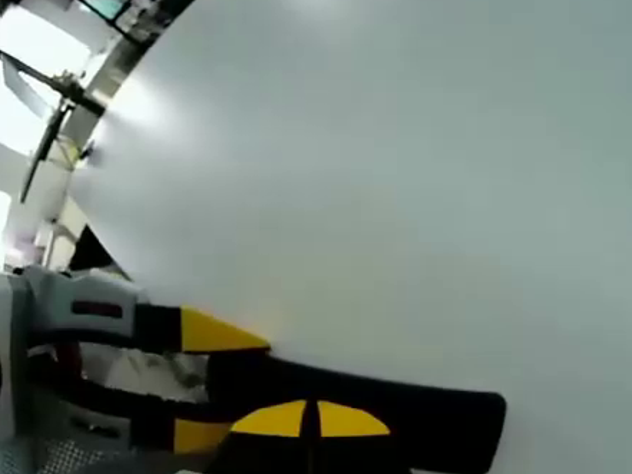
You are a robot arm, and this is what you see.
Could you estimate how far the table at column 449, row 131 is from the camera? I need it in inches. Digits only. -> 6.1
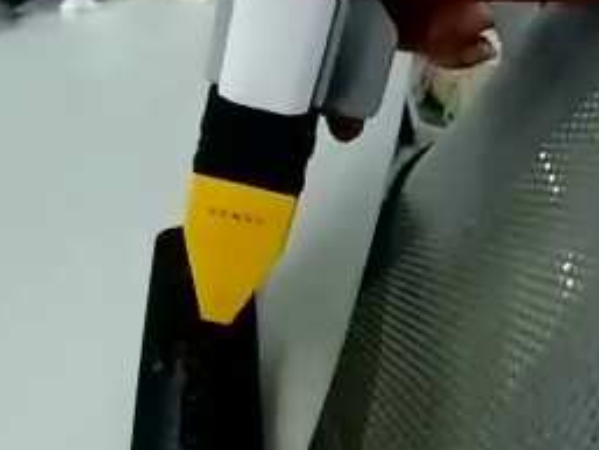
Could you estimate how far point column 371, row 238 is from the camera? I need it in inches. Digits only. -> 8.6
